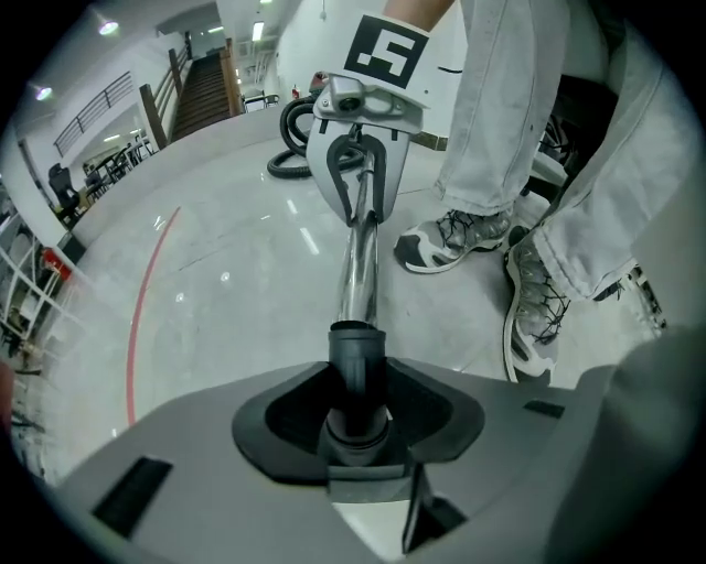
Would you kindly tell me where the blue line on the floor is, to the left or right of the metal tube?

The line on the floor is actually red, and it is to the left of the metal tube.

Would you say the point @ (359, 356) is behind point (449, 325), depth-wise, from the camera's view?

No

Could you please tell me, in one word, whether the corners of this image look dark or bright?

Dark

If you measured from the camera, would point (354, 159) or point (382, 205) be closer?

Point (382, 205)

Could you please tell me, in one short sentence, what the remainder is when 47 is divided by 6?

The remainder is 5, because 6 times 7 is 42.

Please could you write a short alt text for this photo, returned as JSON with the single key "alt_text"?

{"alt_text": "Fisheye view of a gripper holding a shiny metal tube above a glossy pale floor, with a person in light trousers and sneakers standing nearby."}

